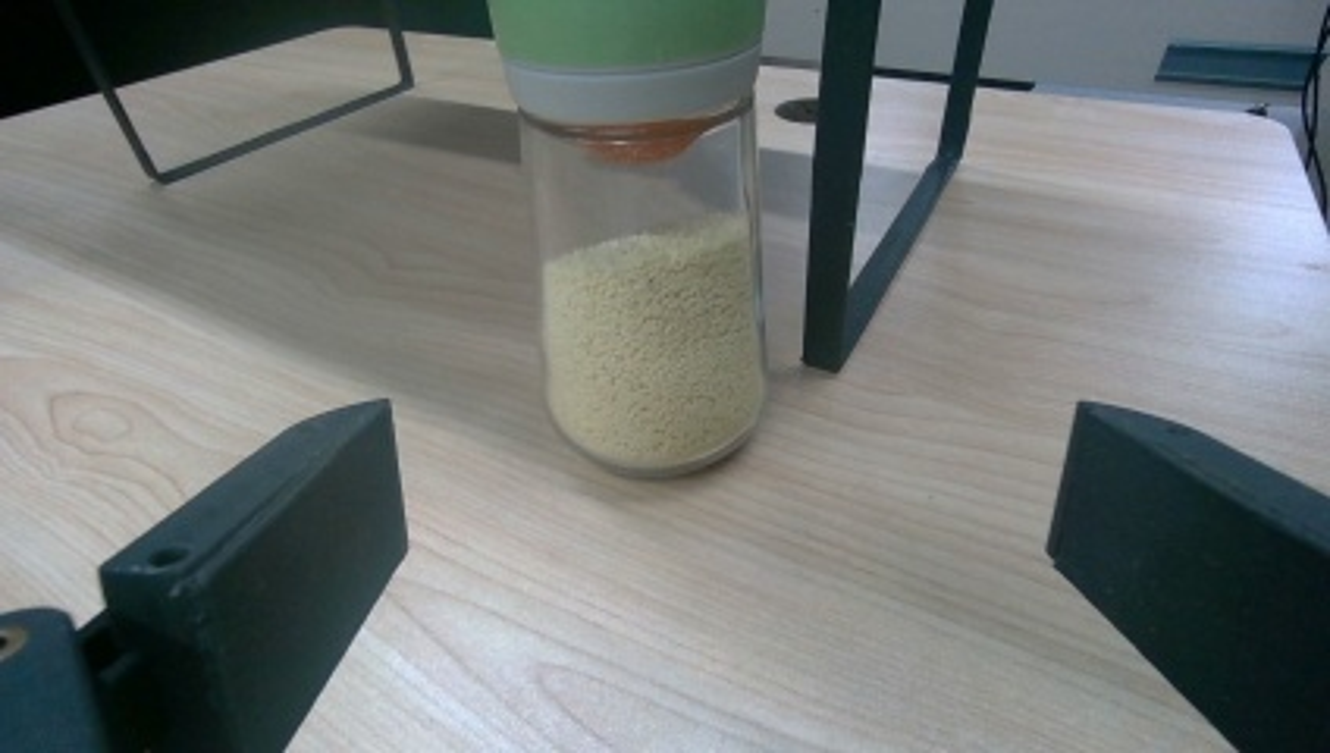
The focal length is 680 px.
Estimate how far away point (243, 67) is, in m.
0.573
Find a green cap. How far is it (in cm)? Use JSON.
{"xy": [632, 36], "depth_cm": 12.1}
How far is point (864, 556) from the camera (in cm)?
17.0
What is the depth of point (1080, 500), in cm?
8.5
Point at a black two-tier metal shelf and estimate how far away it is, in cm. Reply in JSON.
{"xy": [854, 189], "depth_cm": 18.3}
